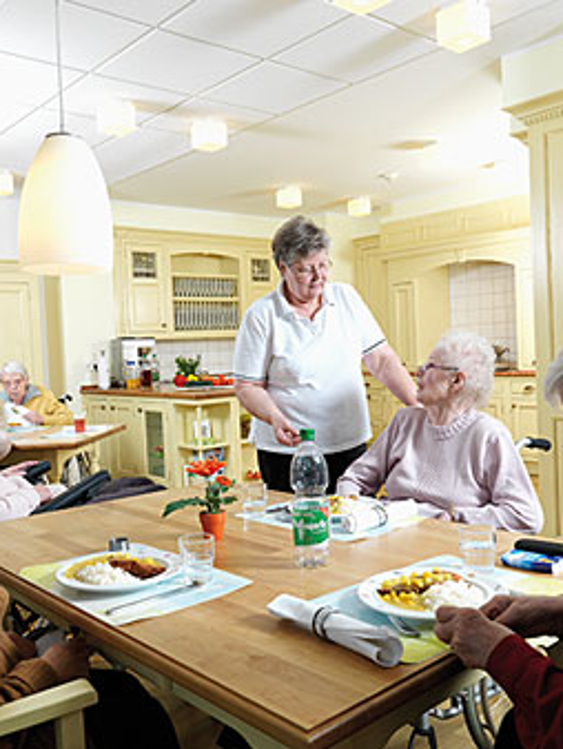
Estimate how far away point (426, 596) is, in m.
1.294
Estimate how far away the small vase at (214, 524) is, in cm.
173.2
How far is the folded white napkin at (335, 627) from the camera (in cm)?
113.6
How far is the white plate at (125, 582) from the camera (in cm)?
149.6
